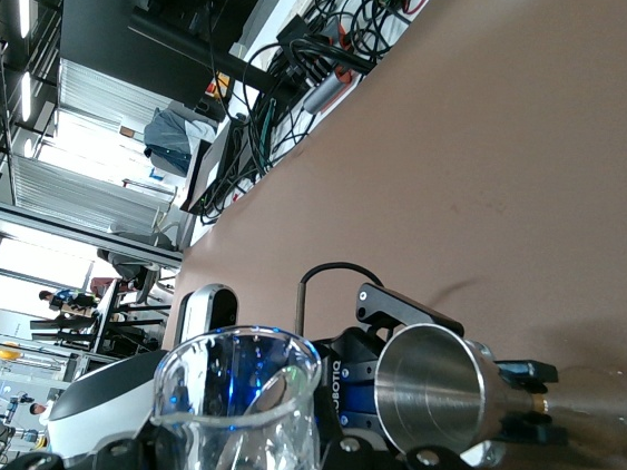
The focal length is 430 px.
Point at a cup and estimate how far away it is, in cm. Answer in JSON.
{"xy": [235, 388], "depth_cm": 15.0}
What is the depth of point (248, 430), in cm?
12.7
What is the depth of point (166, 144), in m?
2.567
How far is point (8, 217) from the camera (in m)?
1.129
